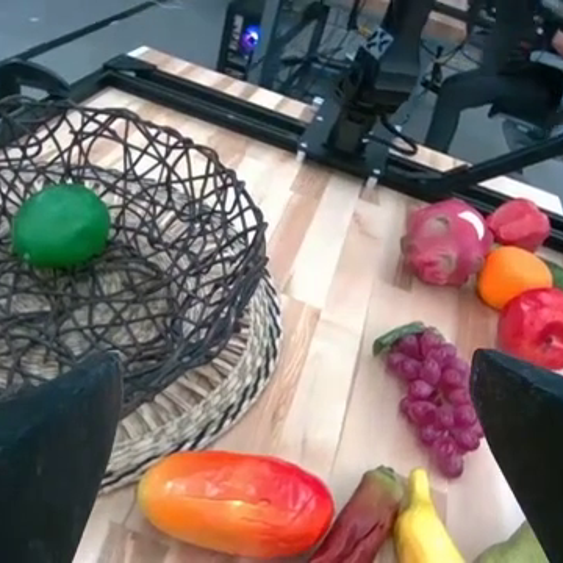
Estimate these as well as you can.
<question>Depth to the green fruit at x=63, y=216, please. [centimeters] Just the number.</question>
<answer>41.2</answer>
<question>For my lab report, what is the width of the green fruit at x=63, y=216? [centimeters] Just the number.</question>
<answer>7.7</answer>
